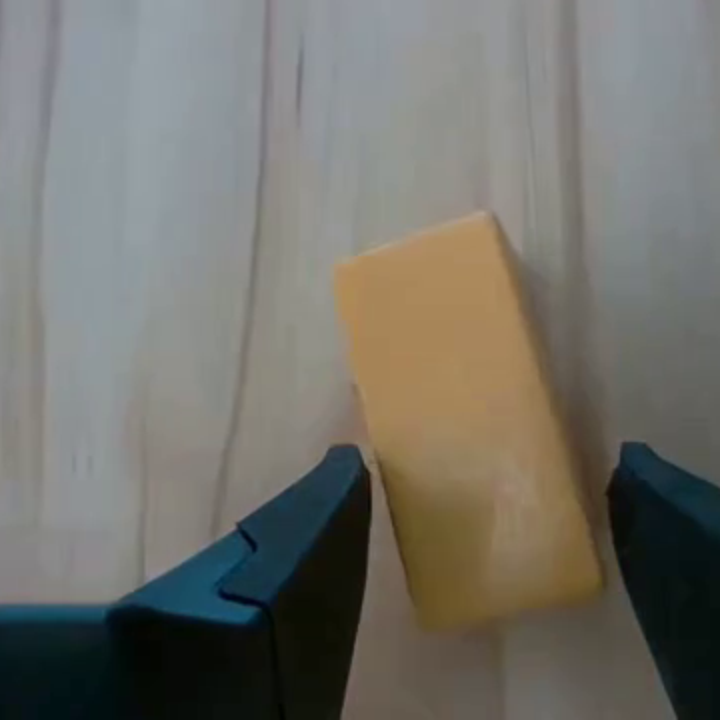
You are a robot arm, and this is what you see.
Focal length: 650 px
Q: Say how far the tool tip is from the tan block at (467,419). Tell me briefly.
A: The tan block at (467,419) lies roughly 14 mm from the fingertips.
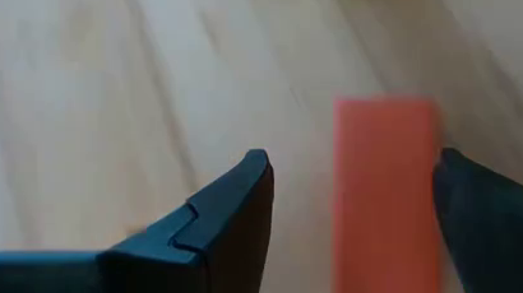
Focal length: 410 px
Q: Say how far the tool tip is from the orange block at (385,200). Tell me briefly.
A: The orange block at (385,200) lies roughly 15 mm from the fingertips.
